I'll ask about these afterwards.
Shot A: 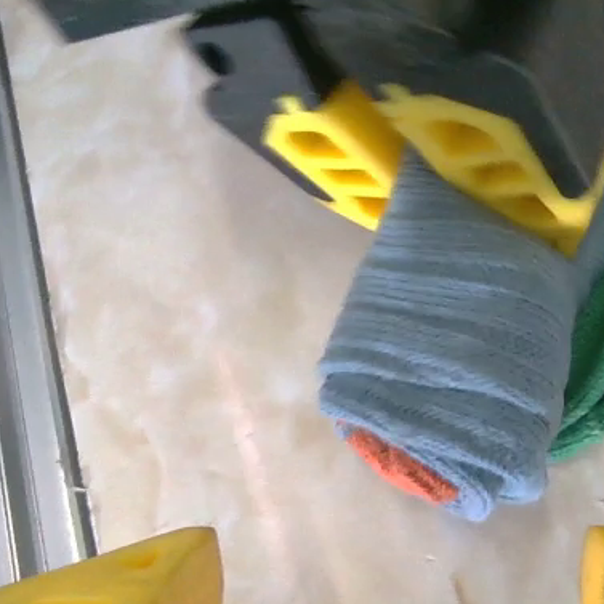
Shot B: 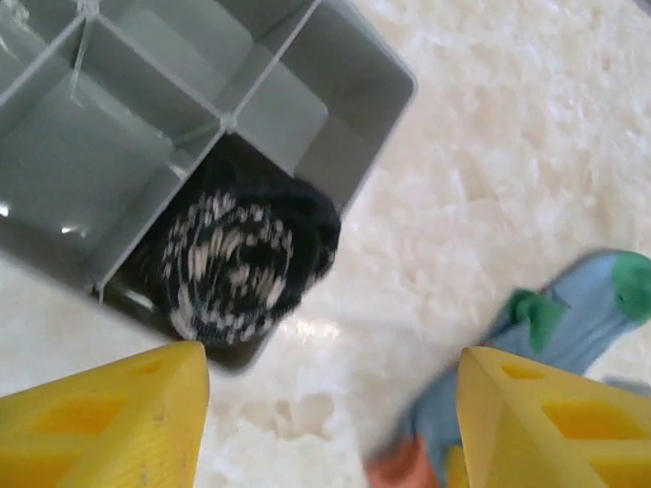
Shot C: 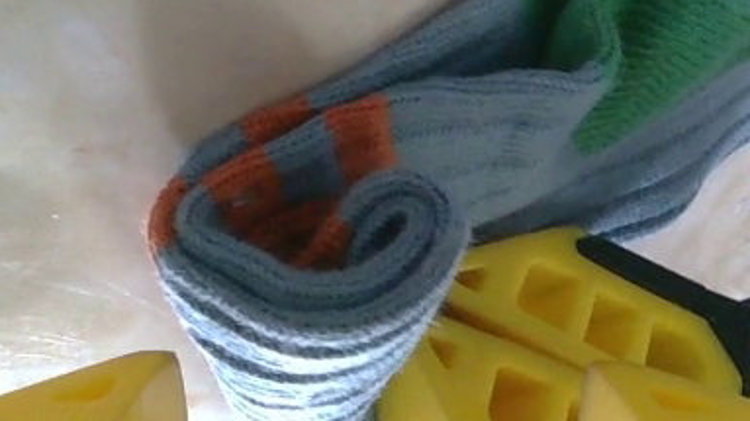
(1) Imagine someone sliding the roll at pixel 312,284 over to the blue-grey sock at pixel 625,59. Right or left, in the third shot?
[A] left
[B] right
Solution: B
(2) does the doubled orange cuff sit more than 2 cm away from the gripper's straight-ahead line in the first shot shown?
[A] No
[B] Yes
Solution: A
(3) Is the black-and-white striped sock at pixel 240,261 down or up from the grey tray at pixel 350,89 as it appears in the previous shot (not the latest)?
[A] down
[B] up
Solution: A
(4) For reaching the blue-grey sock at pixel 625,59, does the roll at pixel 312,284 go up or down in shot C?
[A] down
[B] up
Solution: B
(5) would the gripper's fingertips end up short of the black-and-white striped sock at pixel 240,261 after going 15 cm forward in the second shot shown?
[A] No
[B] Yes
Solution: A
